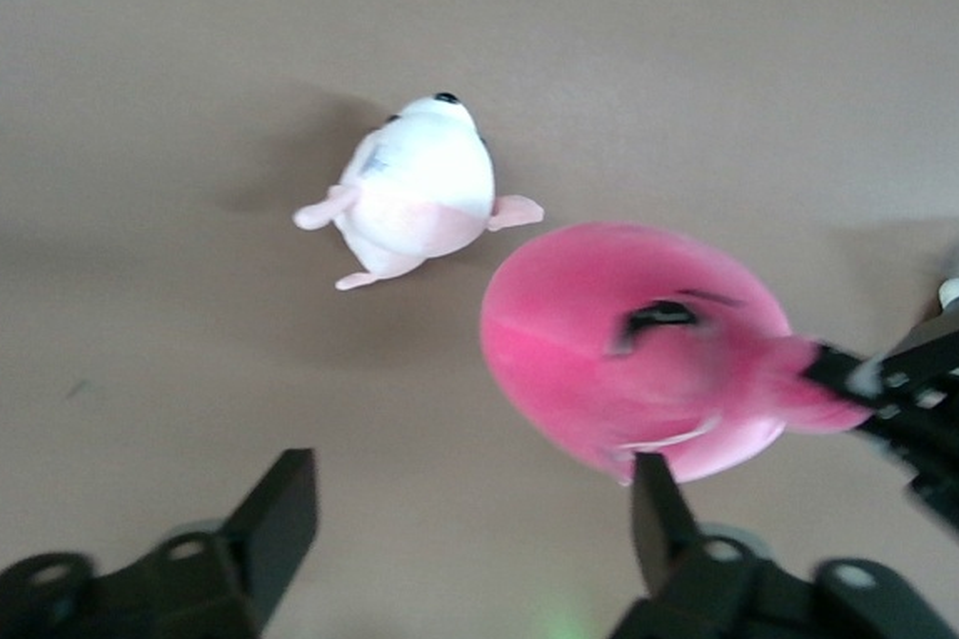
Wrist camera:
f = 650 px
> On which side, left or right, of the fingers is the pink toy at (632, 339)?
Right, judging by the image.
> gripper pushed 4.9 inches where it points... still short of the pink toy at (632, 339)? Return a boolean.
True
